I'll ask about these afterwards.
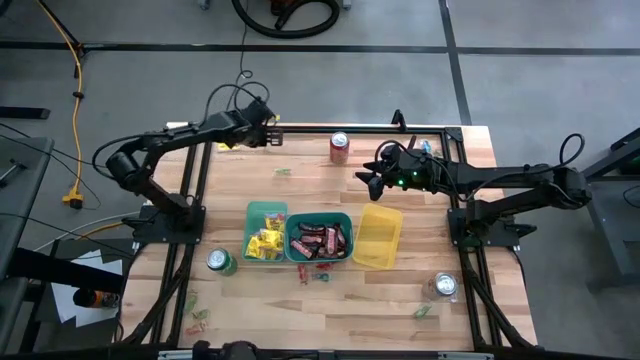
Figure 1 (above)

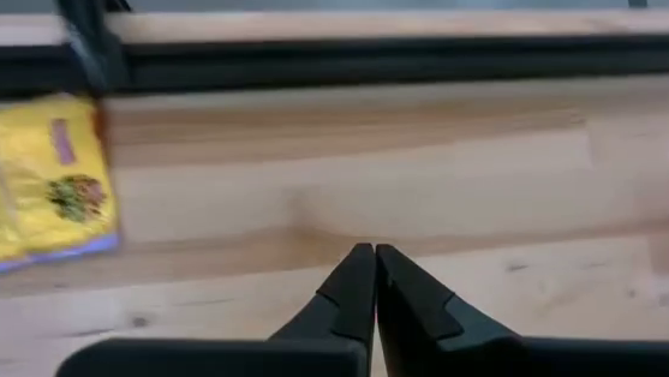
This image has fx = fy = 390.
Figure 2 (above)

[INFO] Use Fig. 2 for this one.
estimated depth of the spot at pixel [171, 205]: 19.5cm
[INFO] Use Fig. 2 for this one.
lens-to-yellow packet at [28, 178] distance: 18.3cm
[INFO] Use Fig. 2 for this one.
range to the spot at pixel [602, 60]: 22.0cm
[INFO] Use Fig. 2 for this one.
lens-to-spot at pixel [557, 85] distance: 22.8cm
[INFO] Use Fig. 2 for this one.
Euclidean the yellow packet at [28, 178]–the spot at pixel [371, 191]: 16.5cm
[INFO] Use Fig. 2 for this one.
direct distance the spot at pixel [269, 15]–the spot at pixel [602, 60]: 19.0cm
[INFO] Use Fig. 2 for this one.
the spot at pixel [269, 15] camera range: 20.7cm
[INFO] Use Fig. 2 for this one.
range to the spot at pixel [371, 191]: 20.7cm
